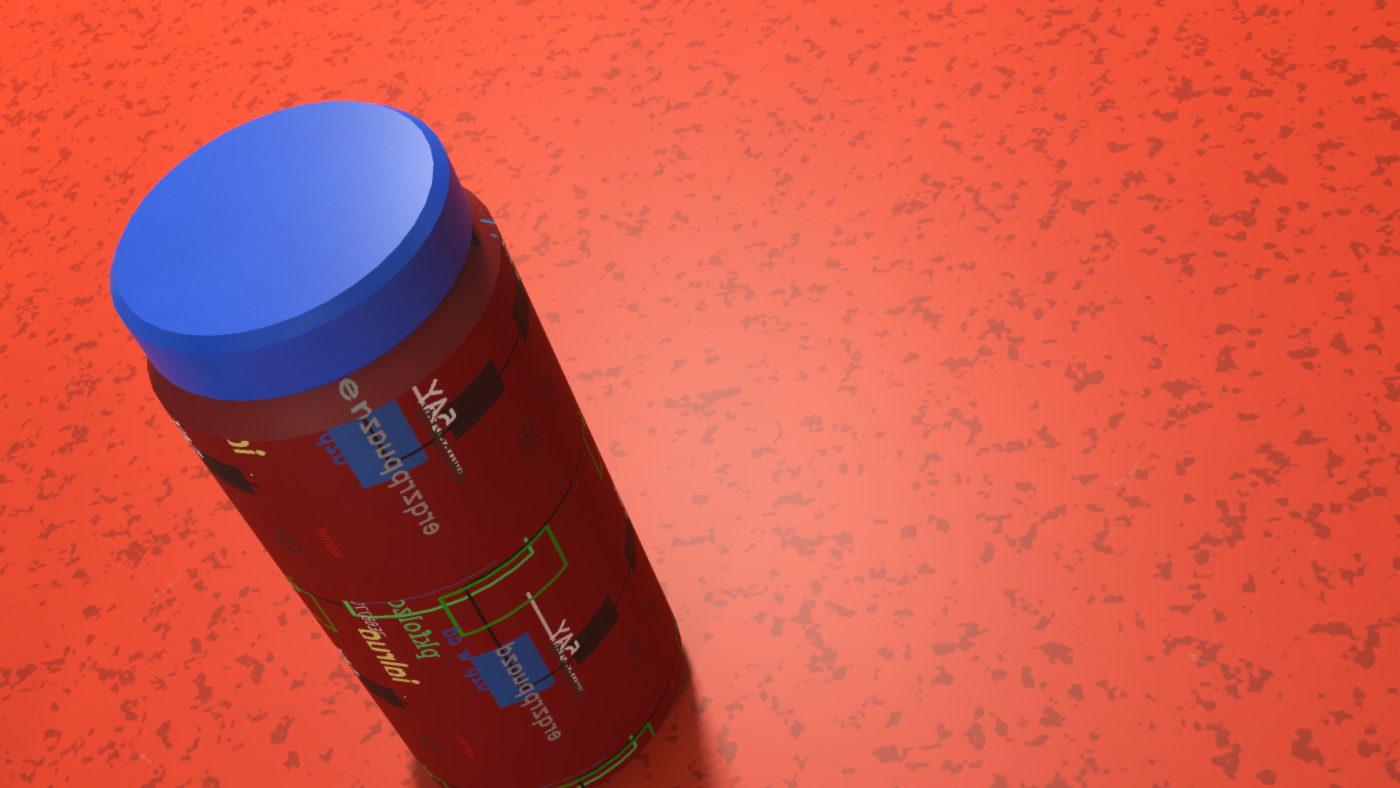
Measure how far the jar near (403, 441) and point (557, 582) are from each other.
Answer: 5.3 centimetres
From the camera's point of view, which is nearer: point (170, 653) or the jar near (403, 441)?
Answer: The jar near (403, 441)
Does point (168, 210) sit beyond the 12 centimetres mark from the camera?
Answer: Yes
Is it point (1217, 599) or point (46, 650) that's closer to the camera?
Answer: Point (1217, 599)
